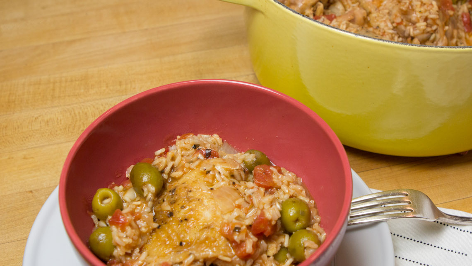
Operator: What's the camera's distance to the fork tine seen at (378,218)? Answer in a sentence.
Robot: Measured from the camera, the fork tine seen at (378,218) is 17.0 in away.
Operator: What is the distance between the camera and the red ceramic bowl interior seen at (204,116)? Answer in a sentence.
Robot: From the viewpoint of this photo, the red ceramic bowl interior seen at (204,116) is 18.4 in away.
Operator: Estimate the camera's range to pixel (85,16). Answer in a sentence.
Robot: The camera depth at pixel (85,16) is 25.7 in.
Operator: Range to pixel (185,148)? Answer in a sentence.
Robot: Relative to the camera, pixel (185,148) sits at a depth of 17.7 in.
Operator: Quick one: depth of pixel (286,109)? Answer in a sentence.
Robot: From where the picture was taken, pixel (286,109) is about 17.6 in away.
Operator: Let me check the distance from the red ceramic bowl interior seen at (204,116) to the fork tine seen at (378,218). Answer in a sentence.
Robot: A string stretched from the red ceramic bowl interior seen at (204,116) to the fork tine seen at (378,218) would measure 4.8 in.
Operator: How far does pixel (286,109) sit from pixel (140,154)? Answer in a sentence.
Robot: Measured point to point, pixel (140,154) and pixel (286,109) are 3.6 in apart.
